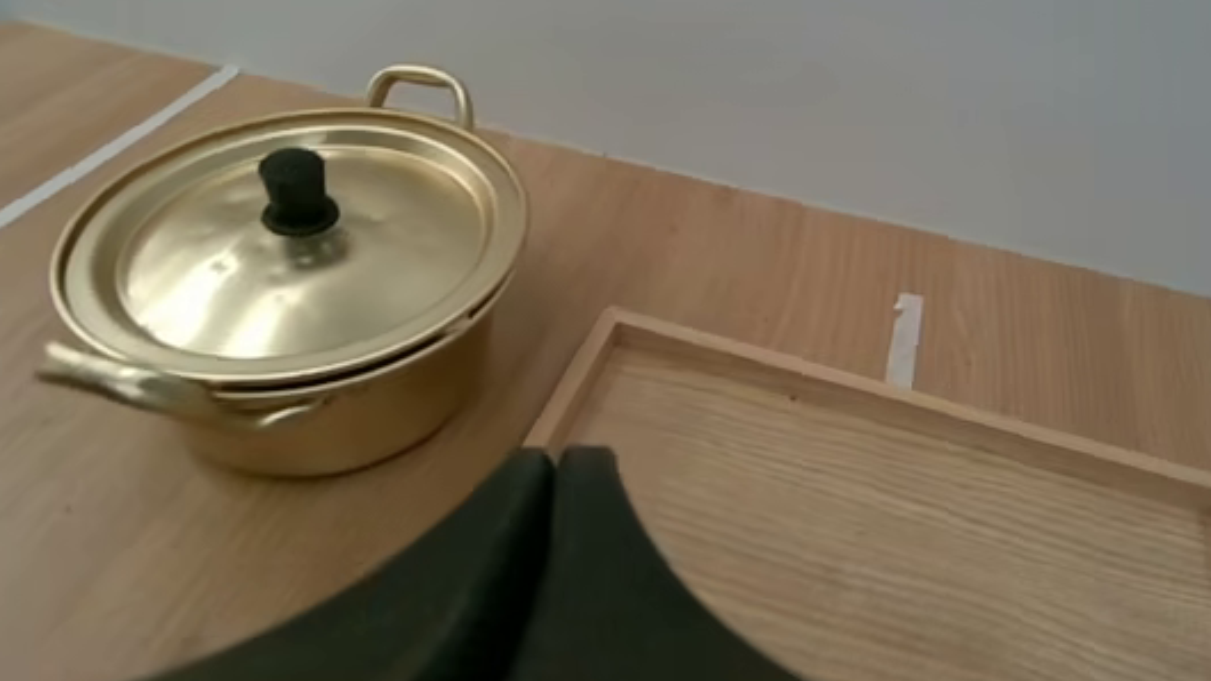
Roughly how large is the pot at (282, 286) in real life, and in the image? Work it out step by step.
Actual size ≈ 16.6 cm
Opposite edges: (54, 383), (527, 212)
Size in the image = √((527 - 54)² + (383 - 212)²) = 503 px
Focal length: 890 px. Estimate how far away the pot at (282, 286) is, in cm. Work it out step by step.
Distance from the camera = focal length × actual size / size in the image = 890 × 16.6 / 503 = 29.4 cm
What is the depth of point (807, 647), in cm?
28.5
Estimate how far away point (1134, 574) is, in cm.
31.2
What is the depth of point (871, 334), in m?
0.418
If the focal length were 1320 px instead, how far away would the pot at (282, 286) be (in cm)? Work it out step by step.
Distance from the camera = focal length × actual size / size in the image = 1320 × 16.6 / 503 = 43.6 cm
